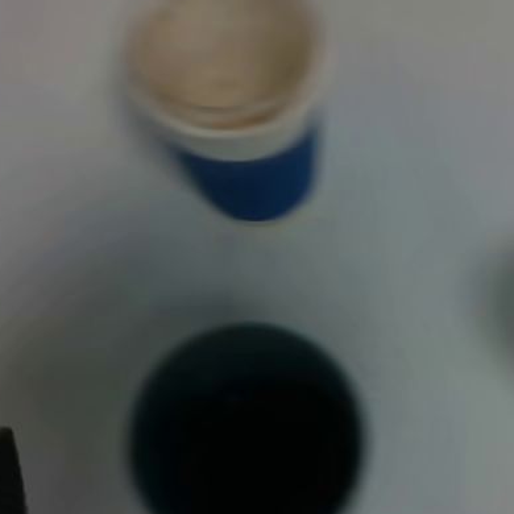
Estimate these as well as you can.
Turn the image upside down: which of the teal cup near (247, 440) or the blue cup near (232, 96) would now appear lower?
The blue cup
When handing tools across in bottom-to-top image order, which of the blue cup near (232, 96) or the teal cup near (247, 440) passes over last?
The blue cup
